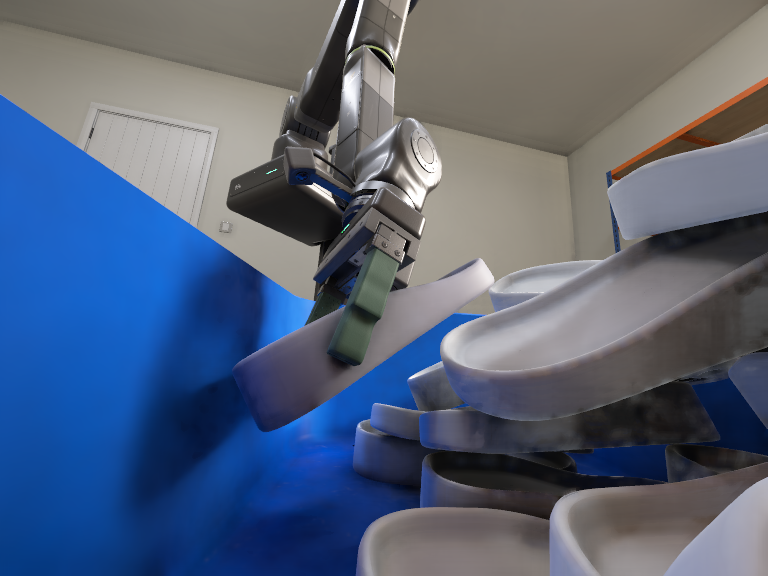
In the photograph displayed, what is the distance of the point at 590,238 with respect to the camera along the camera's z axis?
2792 millimetres

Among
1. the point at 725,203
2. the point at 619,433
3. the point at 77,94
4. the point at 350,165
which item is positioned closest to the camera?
the point at 725,203

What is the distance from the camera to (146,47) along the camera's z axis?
229.7 centimetres

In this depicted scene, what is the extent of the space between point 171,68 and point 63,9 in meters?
0.659

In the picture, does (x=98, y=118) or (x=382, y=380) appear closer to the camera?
(x=382, y=380)

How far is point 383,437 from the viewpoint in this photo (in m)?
0.296

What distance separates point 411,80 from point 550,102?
4.160 feet

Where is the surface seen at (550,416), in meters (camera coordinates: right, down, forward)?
(0.079, 0.061, 0.134)

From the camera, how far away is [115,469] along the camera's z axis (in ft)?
0.393

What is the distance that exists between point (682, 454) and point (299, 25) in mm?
2879

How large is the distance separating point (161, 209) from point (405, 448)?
287 mm

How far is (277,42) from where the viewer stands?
2.191 metres

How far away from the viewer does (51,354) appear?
0.097 metres

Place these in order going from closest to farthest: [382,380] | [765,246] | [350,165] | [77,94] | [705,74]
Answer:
[765,246] < [350,165] < [382,380] < [705,74] < [77,94]

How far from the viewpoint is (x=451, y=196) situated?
2.748 m

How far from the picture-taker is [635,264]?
0.197m

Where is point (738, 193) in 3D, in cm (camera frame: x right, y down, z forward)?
(14.6, -3.9, 11.7)

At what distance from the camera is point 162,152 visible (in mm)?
2235

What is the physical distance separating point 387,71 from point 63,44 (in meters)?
3.505

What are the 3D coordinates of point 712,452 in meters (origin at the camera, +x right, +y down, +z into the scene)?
(0.249, 0.125, 0.215)

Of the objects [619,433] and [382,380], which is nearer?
[619,433]

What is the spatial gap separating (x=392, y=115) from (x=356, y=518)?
461 mm

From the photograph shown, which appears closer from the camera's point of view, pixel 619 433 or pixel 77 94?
pixel 619 433
